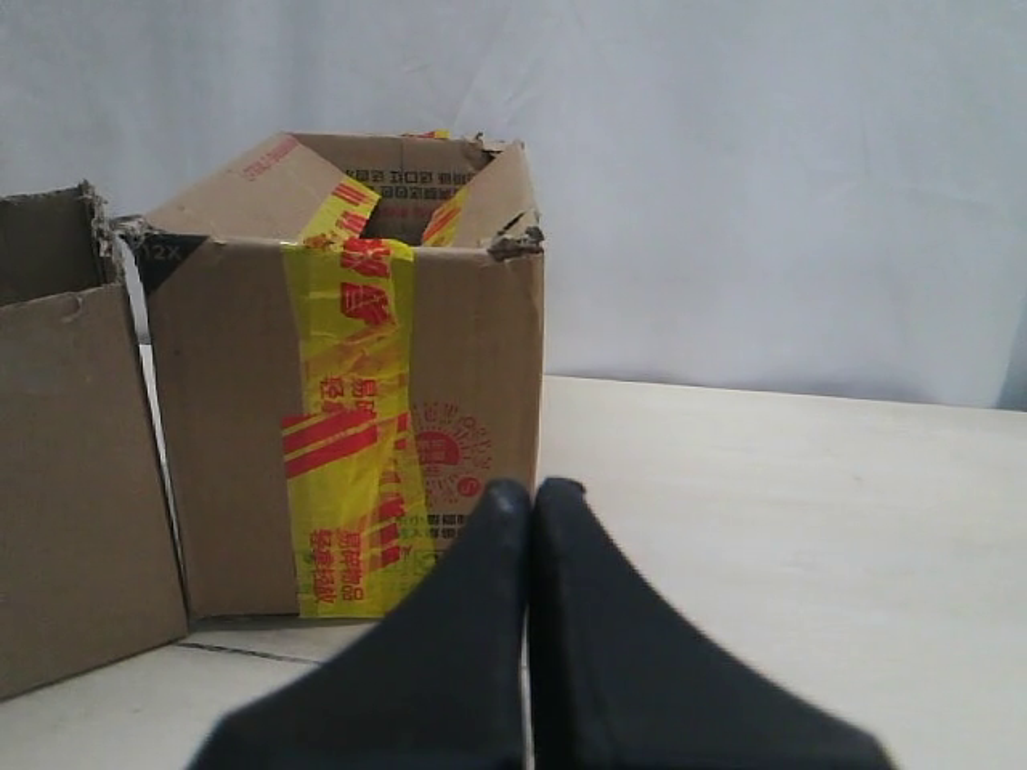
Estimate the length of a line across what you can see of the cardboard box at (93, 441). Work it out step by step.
Actual size ≈ 22.5 cm
Endpoints: (93, 191), (93, 668)
Size in the image = 668 - 191 = 477 px
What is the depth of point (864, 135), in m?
0.584
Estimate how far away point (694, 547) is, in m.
0.452
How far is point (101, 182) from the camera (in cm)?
66.9
